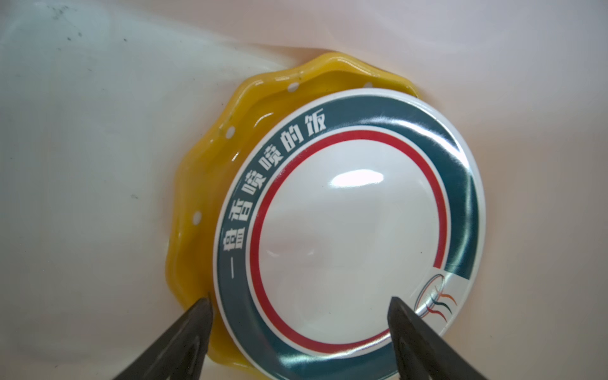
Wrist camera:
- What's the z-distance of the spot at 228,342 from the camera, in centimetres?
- About 11.7 centimetres.
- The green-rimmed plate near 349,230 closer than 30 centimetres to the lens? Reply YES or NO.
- YES
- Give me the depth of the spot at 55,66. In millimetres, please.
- Somewhere near 100 millimetres.
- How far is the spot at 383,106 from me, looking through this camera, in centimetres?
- Looks like 11.0 centimetres.
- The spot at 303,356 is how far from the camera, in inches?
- The camera is 5.0 inches from the spot at 303,356.
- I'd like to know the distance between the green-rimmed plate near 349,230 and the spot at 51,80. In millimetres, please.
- Around 167 millimetres.
